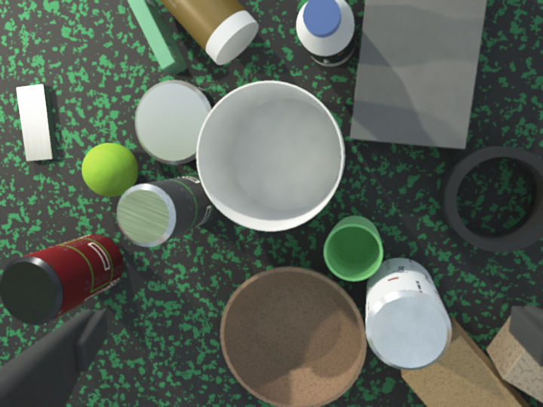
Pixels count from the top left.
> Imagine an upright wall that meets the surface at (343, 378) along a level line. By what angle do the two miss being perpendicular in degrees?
74°
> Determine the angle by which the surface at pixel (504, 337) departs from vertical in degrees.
0°
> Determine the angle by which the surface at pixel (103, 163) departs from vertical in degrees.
68°
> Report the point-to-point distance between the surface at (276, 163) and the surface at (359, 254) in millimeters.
127mm
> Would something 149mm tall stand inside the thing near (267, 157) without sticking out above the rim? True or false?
false
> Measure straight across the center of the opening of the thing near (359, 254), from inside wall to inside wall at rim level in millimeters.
48mm
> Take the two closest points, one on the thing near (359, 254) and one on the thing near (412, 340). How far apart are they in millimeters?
9mm
